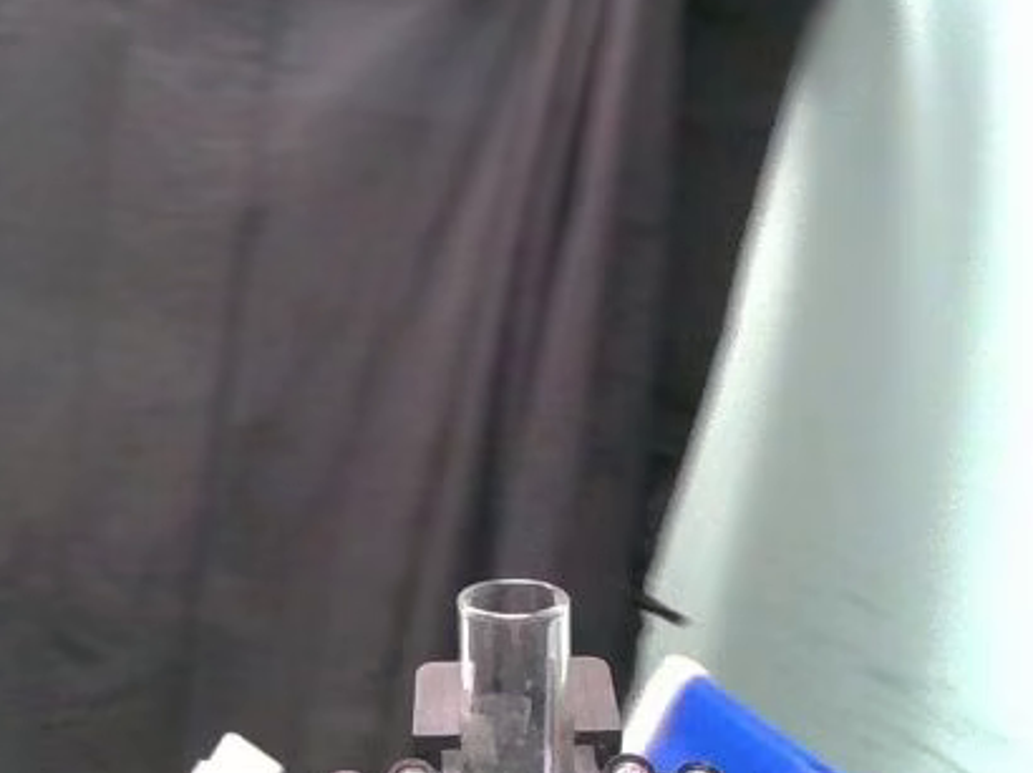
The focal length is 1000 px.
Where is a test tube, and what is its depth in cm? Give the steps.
Position in the image: (512, 638)
Edge pixels: (461, 739), (572, 735)
Size in pixels = √((572 − 461)² + (739 − 735)²) = 111 px
Actual size ≈ 1.7 cm
Distance = focal length × actual size / size in pixels = 1000 × 1.7 / 111 = 15.3 cm
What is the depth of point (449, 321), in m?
1.22
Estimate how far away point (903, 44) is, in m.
1.15
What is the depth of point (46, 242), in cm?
126.7
